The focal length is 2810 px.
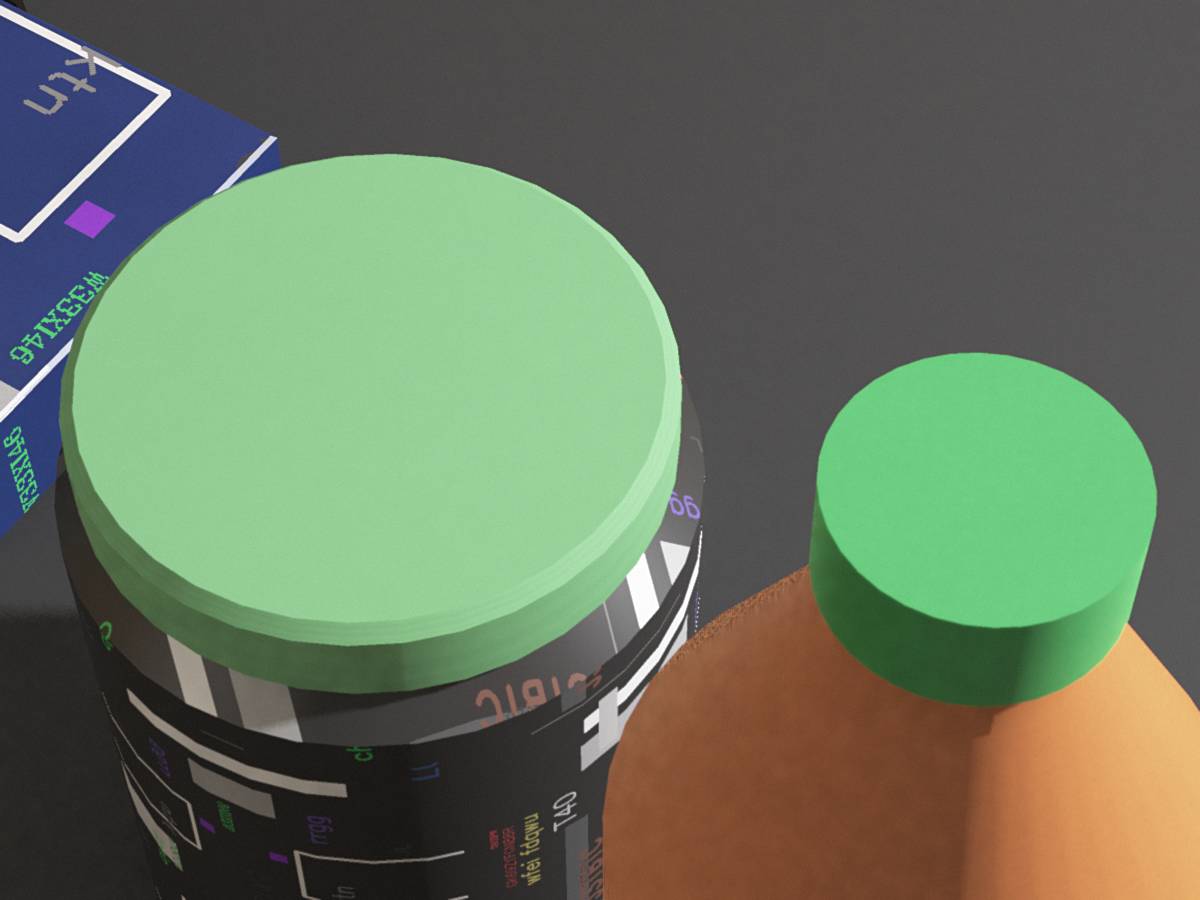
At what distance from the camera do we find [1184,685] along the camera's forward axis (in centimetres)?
47.6

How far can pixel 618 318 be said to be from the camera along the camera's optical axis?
36.7cm

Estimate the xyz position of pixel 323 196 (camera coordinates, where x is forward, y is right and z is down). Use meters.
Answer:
(0.380, -0.037, -0.034)

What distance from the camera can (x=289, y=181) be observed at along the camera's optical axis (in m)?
0.382

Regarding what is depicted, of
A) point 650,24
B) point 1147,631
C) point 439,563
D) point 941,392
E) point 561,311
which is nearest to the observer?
point 941,392

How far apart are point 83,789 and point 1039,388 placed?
0.252 m

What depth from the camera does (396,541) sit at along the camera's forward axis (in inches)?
13.63

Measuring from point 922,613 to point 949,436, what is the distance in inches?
0.76

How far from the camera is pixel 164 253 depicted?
0.374 meters

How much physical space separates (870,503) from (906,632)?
12 millimetres

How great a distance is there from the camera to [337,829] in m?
0.370

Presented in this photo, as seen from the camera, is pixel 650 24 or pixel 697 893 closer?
pixel 697 893

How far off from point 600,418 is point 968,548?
0.386 ft

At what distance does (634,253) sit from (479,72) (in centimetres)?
5.7

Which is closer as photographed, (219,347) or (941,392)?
(941,392)

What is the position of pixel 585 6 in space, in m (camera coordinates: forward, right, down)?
(0.573, -0.003, -0.090)

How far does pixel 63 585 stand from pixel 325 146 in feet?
0.363

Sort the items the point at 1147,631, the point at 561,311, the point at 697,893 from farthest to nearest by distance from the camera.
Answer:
the point at 1147,631 > the point at 561,311 > the point at 697,893

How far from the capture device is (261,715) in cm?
35.3

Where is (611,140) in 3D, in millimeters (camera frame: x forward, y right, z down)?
(551, 2, -61)

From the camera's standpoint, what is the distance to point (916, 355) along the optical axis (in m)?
0.519

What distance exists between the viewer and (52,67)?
525mm

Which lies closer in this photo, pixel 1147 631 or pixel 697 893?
pixel 697 893
